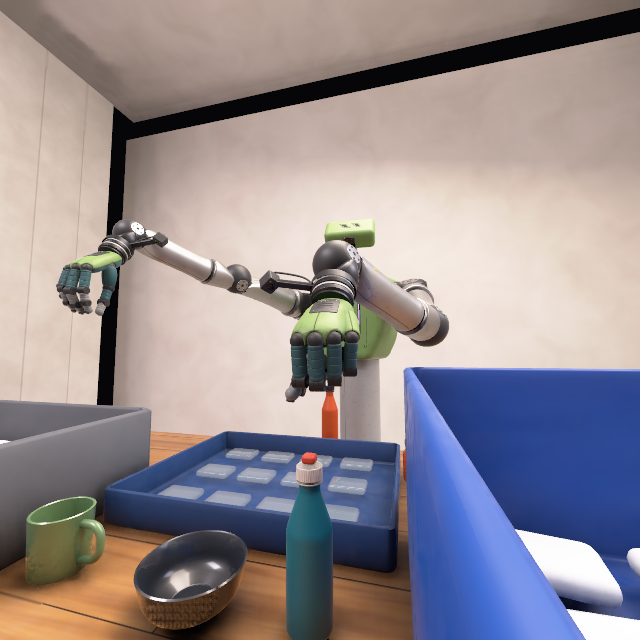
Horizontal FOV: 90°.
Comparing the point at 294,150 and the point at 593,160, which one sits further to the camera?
the point at 294,150

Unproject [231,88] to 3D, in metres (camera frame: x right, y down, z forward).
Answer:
(-0.831, -2.173, 2.981)

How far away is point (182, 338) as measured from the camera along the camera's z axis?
9.689 ft

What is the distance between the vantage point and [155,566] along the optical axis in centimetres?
38.9

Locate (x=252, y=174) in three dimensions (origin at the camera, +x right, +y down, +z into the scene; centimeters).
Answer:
(-61.8, -133.1, 290.6)

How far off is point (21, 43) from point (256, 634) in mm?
3478

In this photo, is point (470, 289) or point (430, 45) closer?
point (470, 289)

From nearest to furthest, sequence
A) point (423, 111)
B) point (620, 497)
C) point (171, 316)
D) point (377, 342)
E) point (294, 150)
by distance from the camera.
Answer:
point (620, 497) → point (377, 342) → point (423, 111) → point (294, 150) → point (171, 316)

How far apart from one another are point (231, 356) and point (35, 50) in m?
2.605

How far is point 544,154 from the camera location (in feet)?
7.529

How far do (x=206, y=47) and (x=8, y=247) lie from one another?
212.1 cm

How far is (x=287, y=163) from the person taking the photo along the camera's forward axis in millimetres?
2823

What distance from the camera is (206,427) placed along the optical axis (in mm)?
2813

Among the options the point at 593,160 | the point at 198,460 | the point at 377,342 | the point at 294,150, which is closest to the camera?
the point at 198,460

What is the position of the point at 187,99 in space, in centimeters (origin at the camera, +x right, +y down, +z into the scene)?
(-129.8, -216.0, 311.1)

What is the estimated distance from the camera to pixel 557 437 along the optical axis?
46.1 cm

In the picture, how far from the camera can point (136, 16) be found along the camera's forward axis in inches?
91.79

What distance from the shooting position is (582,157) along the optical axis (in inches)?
87.83

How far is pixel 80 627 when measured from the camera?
34.6 centimetres

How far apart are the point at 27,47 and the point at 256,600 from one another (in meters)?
3.466

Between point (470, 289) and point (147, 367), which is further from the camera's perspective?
point (147, 367)

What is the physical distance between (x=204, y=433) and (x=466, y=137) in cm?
325.1

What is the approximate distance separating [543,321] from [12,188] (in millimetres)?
3685
